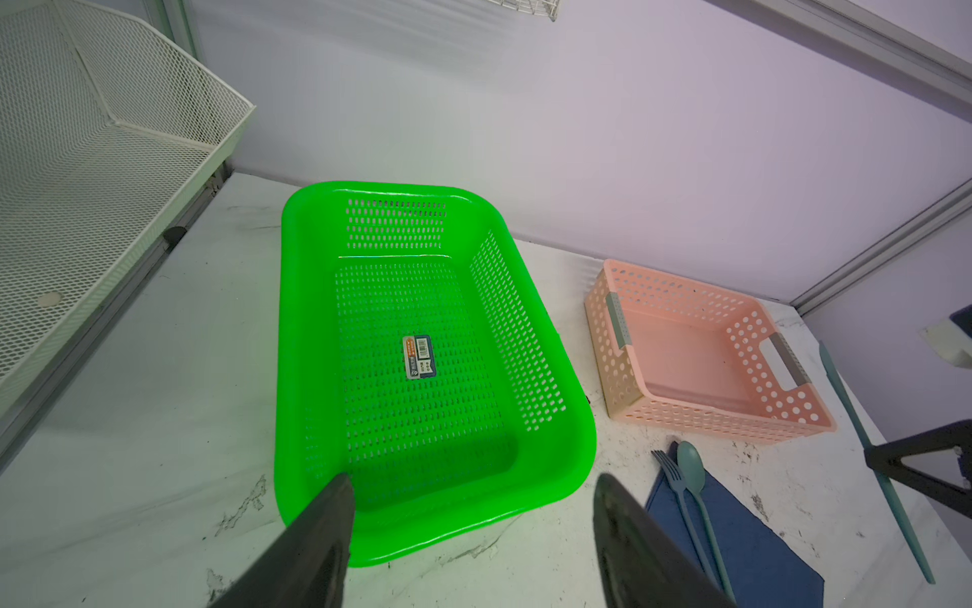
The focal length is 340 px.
How far is the green basket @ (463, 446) displaced sideways from the gripper fingers in meters? Left by 0.011 meters
remaining gripper advance to the small printed label @ (416, 345) in meters? 0.293 meters
Check the distance from my fingertips to the fork. [meters] 0.416 meters
